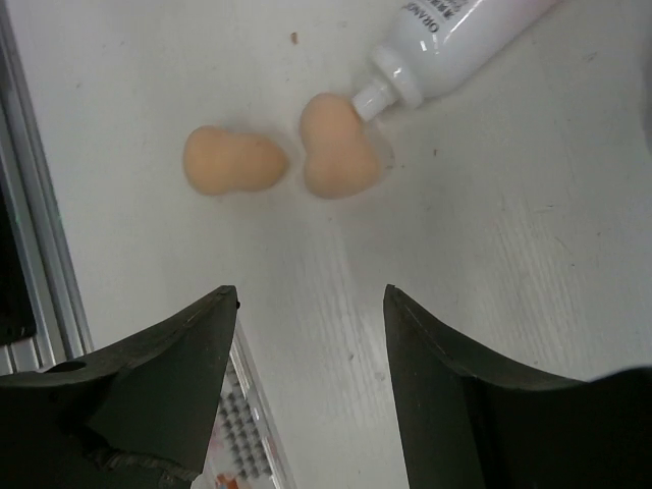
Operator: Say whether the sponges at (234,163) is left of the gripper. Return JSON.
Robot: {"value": true}
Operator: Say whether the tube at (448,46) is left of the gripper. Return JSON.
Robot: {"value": false}
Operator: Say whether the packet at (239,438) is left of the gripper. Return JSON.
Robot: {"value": true}
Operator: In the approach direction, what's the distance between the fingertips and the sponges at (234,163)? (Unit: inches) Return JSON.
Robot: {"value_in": 3.5}
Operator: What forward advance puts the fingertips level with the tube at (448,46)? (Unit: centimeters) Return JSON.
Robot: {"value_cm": 9.3}
